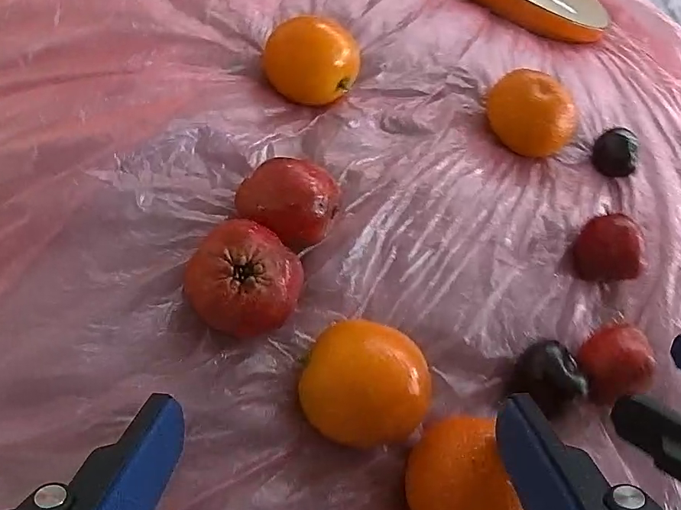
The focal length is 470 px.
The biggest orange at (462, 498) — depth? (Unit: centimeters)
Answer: Maybe 11.5 cm.
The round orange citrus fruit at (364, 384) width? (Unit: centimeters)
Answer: Best guess: 3.6 cm.
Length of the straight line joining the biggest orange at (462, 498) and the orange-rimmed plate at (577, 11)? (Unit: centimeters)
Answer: Around 38.1 cm.
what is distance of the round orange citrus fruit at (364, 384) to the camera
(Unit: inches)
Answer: It's roughly 4.9 in from the lens.
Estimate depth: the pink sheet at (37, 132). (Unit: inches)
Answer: About 5.3 in from the camera.
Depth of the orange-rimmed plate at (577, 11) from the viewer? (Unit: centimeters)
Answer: It's about 31.0 cm away.
